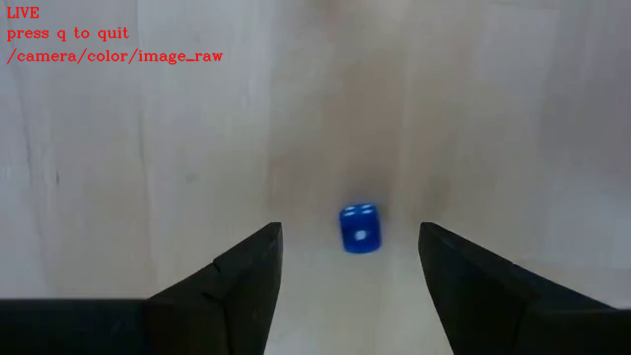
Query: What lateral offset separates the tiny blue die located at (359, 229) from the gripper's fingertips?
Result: 5 millimeters to the right
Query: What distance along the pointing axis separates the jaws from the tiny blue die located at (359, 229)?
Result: 10 millimeters
